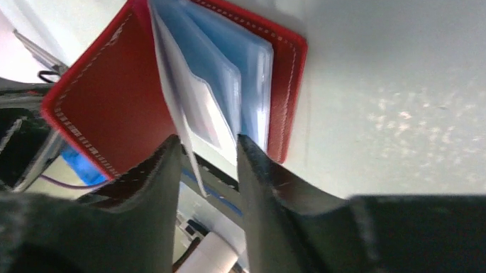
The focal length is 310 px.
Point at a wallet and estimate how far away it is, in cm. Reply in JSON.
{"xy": [187, 71], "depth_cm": 13.1}
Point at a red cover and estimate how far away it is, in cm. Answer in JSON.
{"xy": [103, 104], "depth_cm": 14.2}
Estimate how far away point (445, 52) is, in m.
0.08
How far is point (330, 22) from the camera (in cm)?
9.9
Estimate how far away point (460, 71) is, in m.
0.08
